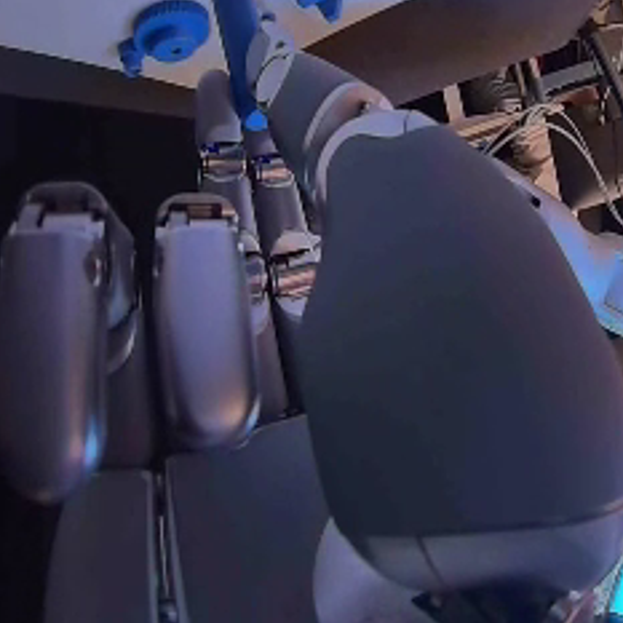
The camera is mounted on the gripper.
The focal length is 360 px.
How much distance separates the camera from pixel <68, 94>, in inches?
11.6 in.
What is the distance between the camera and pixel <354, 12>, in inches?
11.0 in.
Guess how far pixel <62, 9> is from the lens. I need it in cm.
17.3 cm.
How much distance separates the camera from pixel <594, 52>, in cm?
46.5 cm.
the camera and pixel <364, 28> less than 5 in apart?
Nope.
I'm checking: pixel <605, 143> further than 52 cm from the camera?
Yep.
